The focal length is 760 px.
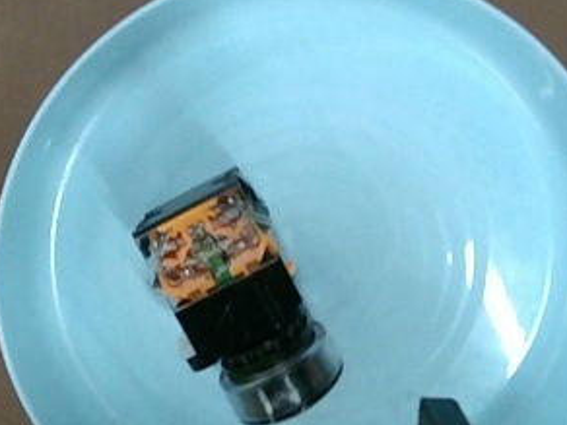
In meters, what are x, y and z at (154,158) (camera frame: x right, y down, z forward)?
(-0.039, -0.016, 0.223)

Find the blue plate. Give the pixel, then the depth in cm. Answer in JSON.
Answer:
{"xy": [472, 167], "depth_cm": 23.0}

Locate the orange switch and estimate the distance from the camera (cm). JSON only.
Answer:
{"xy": [232, 297], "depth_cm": 20.7}

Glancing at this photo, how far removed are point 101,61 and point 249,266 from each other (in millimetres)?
70

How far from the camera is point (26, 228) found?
21.6 cm

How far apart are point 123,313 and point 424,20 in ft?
0.41

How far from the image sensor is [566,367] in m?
0.24

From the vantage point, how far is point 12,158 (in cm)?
22.3

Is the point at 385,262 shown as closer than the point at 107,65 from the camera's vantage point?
No

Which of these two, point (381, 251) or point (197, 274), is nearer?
point (197, 274)

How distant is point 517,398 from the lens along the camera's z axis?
24.3 cm

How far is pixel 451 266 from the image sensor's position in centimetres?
23.7

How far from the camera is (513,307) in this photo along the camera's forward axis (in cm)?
24.0

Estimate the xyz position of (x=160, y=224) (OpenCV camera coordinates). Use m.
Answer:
(-0.034, 0.003, 0.207)

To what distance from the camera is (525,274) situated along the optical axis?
0.778ft

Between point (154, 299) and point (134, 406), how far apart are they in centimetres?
3.5

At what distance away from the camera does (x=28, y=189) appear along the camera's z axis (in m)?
0.21

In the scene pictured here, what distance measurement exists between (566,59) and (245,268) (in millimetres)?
116
